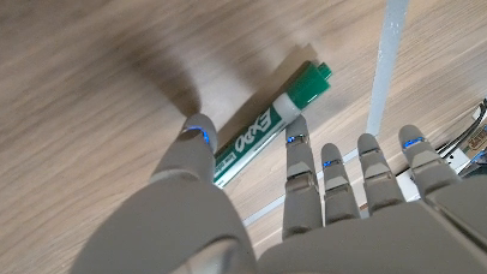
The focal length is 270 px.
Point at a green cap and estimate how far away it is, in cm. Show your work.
Position in the image: (312, 84)
Opposite edges: (292, 102), (328, 66)
Size in the image = √((328 - 292)² + (102 - 66)²) = 51 px
Physical size ≈ 3.1 cm
Depth = focal length × physical size / size in the image = 270 × 3.1 / 51 = 16.4 cm
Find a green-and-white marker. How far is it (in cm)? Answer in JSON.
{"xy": [242, 149], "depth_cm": 17.3}
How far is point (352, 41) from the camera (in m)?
0.17
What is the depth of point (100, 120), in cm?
12.7
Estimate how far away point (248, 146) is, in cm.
17.3
